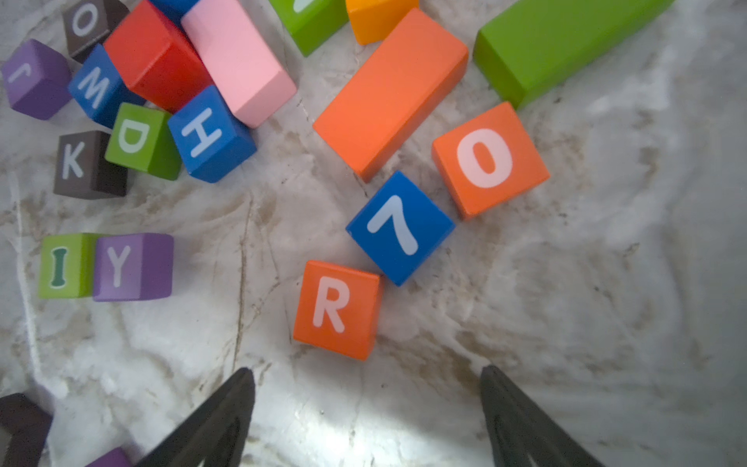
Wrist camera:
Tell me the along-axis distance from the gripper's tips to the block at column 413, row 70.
5.1 cm ahead.
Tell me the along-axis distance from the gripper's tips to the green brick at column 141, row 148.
6.4 cm ahead.
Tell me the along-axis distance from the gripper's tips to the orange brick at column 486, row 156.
2.9 cm ahead.
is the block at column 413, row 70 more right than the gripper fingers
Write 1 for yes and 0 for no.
1
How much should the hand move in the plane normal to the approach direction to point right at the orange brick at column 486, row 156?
Shift 4.0 cm right and 6.9 cm up.
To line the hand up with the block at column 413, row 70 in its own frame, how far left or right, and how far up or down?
It's 1.6 cm right and 9.5 cm up in the gripper's frame.
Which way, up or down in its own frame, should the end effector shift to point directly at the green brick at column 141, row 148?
Go up.
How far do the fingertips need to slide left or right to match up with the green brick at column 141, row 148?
Maybe 10.9 cm left.
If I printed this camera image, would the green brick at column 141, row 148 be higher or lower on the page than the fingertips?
In the camera image, the green brick at column 141, row 148 appears higher than the fingertips.
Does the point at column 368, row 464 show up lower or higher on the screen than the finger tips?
The point at column 368, row 464 is lower in the photo.
